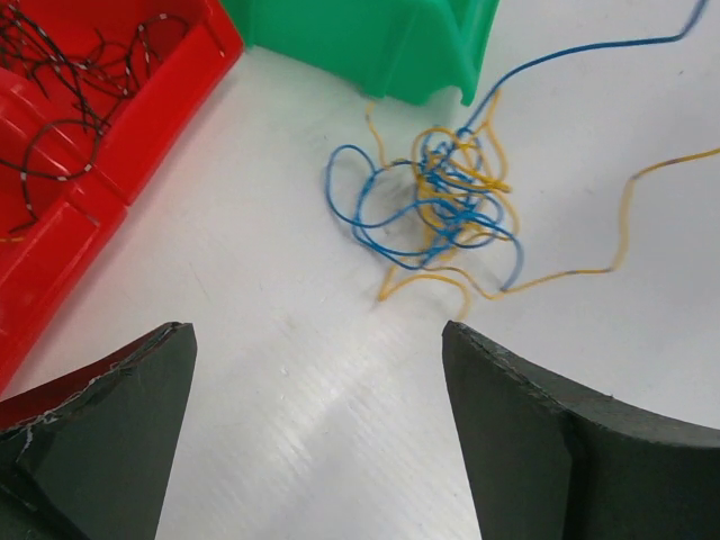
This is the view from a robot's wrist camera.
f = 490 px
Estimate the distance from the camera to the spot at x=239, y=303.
0.247 m.
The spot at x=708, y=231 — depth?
0.338 m.
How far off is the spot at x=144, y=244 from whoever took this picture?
0.246 m.
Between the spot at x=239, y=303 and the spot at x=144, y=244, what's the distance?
0.059 m.
